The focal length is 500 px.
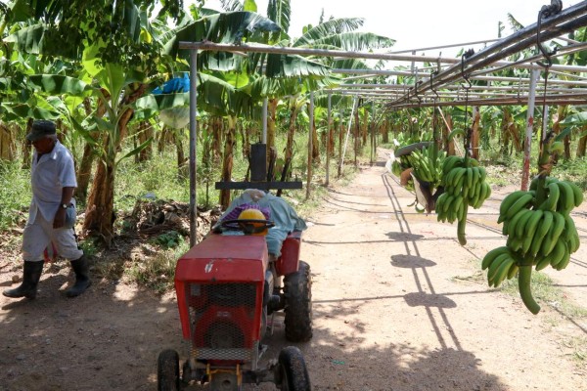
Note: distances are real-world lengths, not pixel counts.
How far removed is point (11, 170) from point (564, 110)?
1858 cm

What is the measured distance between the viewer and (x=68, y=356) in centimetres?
452

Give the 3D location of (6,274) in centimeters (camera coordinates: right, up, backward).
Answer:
(-375, -103, -657)

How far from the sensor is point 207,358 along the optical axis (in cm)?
333

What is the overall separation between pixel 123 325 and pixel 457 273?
15.1ft

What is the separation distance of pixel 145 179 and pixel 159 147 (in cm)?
676

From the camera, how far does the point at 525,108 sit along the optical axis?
2052cm

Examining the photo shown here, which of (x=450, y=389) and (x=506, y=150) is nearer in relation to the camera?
(x=450, y=389)

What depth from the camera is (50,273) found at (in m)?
6.62

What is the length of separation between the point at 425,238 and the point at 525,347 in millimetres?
4725

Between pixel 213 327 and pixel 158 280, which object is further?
pixel 158 280

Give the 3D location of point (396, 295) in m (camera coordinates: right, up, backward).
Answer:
(1.29, -1.25, -6.30)

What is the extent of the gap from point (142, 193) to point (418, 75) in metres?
6.24

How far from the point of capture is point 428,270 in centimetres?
741

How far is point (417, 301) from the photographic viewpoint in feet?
19.9

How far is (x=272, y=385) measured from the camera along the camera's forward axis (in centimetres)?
406

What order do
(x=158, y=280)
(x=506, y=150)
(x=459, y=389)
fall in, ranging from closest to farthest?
(x=459, y=389) → (x=158, y=280) → (x=506, y=150)

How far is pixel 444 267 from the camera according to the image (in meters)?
7.56

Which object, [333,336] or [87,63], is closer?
[333,336]

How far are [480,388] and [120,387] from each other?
2.86 m

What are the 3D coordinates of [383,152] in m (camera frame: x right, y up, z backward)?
(7.06, 3.32, -39.25)

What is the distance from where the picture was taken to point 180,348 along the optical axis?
4.72 m

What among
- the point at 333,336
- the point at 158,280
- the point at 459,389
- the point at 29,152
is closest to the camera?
the point at 459,389
